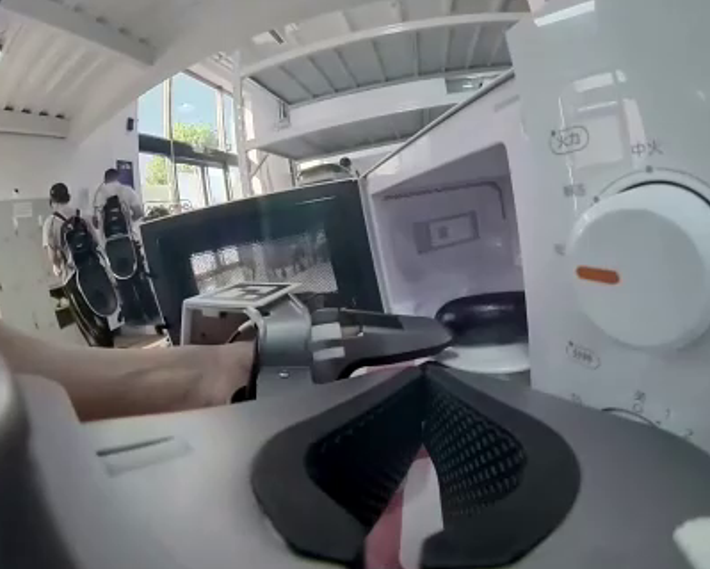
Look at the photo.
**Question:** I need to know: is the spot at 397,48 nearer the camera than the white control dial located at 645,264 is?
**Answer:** no

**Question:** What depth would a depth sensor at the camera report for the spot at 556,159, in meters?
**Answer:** about 0.060 m

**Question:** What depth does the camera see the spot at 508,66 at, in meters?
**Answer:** about 1.220 m

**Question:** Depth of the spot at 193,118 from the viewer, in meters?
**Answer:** about 4.272 m

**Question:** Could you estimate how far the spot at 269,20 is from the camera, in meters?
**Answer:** about 1.591 m

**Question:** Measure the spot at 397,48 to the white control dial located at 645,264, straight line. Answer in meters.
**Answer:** about 1.635 m

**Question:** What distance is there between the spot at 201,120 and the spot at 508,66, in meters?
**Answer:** about 5.406 m

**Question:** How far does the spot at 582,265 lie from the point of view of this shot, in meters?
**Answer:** about 0.048 m

